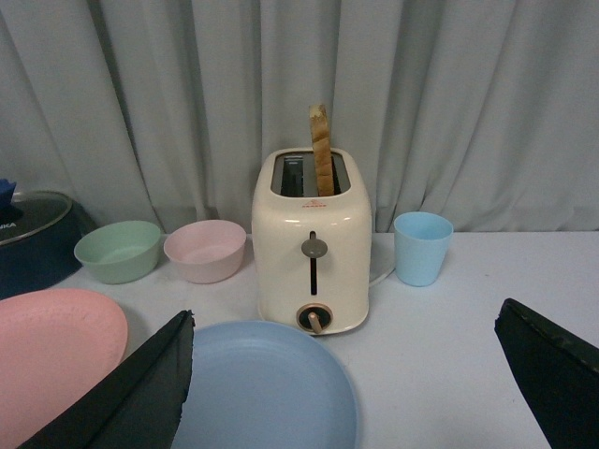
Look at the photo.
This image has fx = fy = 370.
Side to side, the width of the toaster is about 12 cm.
